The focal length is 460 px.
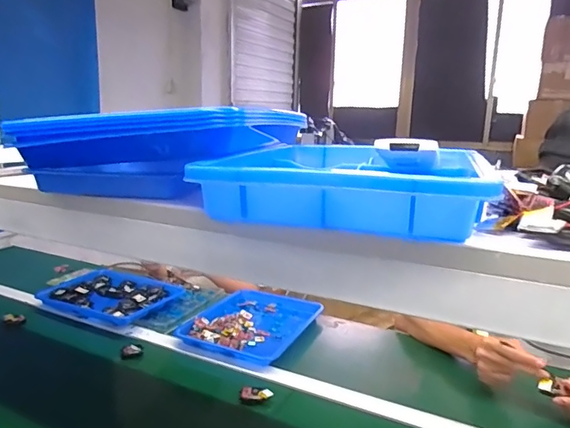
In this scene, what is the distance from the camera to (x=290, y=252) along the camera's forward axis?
0.35m

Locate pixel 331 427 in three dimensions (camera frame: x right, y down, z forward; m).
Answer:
(0.076, 0.352, 0.771)

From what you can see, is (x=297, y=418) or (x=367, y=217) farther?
(x=297, y=418)

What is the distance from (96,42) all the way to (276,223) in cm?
232.5

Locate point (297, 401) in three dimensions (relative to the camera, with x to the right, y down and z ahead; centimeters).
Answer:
(2.1, 32.3, 80.1)

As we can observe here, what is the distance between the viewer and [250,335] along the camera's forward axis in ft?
3.27

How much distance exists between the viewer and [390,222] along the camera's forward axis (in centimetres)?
31.7

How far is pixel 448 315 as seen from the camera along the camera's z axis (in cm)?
32.1

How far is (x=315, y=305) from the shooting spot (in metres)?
1.14

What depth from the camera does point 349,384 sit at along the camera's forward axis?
968 mm

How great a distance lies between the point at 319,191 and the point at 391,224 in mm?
53

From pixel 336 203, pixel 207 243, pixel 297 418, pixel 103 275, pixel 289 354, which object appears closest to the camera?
pixel 336 203

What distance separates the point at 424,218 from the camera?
0.31 m

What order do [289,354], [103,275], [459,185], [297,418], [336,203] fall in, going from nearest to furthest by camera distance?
1. [459,185]
2. [336,203]
3. [297,418]
4. [289,354]
5. [103,275]

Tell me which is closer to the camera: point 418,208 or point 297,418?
point 418,208

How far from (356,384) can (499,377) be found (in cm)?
27.6

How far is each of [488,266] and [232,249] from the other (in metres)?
0.19

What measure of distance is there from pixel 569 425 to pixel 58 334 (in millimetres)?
1023

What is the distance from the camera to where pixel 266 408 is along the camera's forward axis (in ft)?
2.62

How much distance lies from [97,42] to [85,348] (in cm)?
183.0

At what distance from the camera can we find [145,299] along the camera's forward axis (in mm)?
1108

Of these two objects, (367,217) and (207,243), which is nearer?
(367,217)

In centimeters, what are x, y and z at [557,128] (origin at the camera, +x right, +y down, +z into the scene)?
(49.5, -15.5, 88.6)
